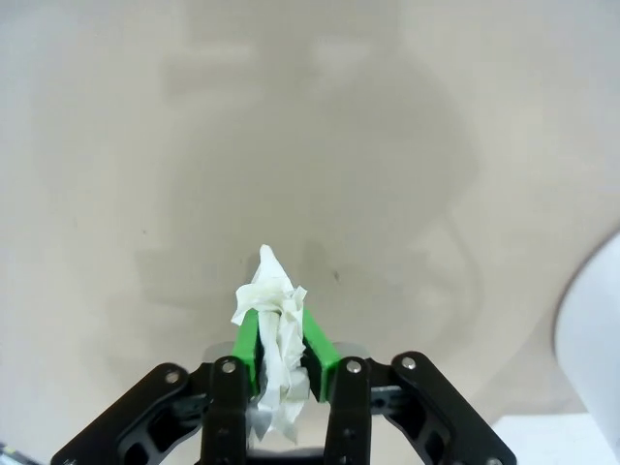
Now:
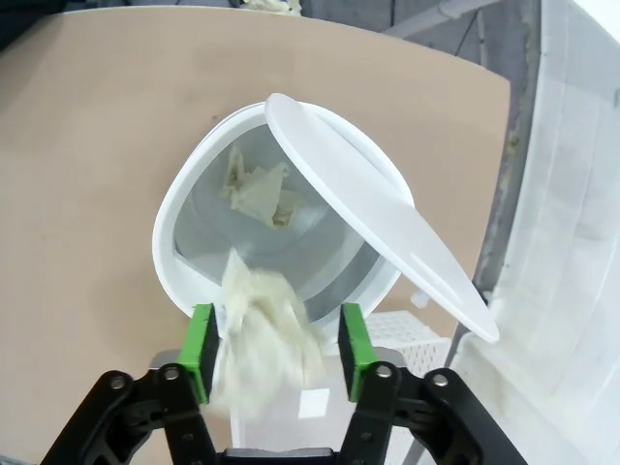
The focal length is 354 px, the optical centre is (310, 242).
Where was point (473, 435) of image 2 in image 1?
on the gripper
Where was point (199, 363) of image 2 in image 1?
on the gripper
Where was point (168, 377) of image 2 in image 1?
on the gripper
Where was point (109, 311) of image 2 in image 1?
hidden
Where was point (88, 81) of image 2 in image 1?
[561, 53]
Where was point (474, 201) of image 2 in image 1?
out of view
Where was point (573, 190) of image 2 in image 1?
out of view
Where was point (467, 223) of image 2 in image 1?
out of view
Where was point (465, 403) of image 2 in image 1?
on the gripper
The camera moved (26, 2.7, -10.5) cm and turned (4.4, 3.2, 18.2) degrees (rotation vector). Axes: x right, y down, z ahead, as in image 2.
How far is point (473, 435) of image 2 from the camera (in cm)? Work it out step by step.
Same point in image 1: it moves with the camera, so can't triangulate
Depth by eye ≈ 7.3 cm
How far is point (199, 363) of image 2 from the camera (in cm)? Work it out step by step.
Same point in image 1: it moves with the camera, so can't triangulate
Depth by eye ≈ 10.4 cm
